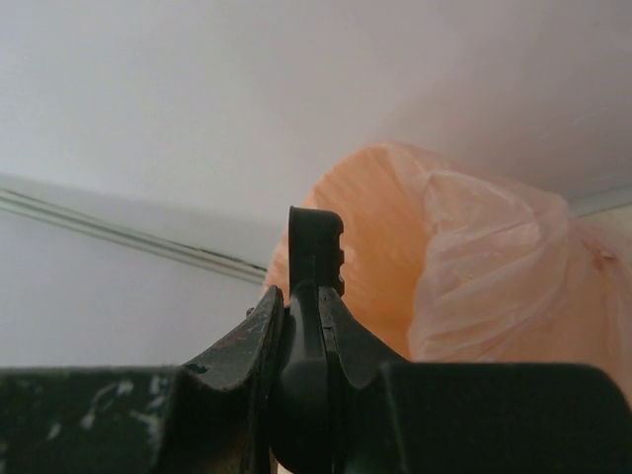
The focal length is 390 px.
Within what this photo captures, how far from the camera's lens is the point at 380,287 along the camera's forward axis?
1.206 ft

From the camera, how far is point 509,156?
14.81 inches

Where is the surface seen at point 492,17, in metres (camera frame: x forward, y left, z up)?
(0.247, -0.114, 0.144)

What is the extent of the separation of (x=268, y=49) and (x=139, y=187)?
394 mm

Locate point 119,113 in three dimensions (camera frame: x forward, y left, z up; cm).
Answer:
(43.2, 22.0, 14.3)

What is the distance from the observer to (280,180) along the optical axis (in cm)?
51.1

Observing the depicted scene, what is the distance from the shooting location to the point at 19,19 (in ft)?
1.087

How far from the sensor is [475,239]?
0.173m

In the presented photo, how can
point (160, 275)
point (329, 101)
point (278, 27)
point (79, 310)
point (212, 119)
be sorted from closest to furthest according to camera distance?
point (278, 27), point (329, 101), point (212, 119), point (79, 310), point (160, 275)

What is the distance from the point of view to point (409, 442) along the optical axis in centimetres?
3.3

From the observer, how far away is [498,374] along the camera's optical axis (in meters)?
0.034

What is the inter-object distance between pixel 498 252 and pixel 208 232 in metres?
0.659

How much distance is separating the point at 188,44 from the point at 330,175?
0.524 feet

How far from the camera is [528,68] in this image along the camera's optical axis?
27.8cm

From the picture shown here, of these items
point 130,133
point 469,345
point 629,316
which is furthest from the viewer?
point 130,133

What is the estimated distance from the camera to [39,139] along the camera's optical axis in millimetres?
520

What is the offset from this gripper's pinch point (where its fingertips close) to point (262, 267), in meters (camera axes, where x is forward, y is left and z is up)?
(0.778, 0.124, -0.044)

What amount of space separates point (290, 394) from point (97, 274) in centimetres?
82.1

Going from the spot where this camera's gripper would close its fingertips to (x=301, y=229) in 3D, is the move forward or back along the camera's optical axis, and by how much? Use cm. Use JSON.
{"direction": "forward", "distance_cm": 3.5}

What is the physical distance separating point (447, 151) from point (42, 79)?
0.427 meters

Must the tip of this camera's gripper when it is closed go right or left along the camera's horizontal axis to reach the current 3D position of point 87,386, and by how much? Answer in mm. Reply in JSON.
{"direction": "left", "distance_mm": 16}

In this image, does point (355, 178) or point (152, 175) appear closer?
point (355, 178)

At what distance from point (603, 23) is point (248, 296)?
806 mm

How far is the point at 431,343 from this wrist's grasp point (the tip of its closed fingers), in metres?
0.062

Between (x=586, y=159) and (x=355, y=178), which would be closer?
(x=355, y=178)

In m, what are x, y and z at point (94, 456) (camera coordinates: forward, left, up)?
(0.029, 0.017, -0.017)

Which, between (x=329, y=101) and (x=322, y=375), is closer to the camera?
(x=322, y=375)
